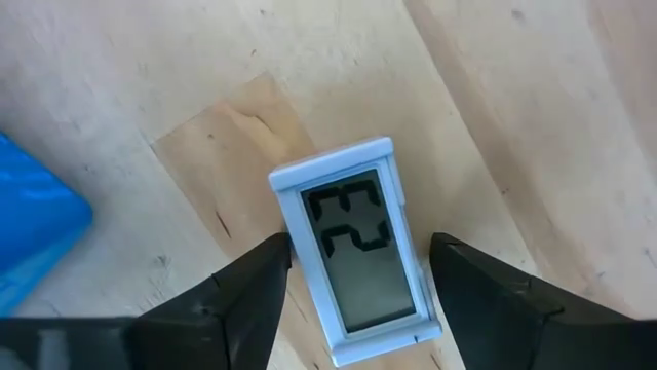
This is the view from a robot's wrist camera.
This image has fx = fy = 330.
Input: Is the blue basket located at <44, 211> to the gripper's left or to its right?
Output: left
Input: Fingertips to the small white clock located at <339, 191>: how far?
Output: 25 mm
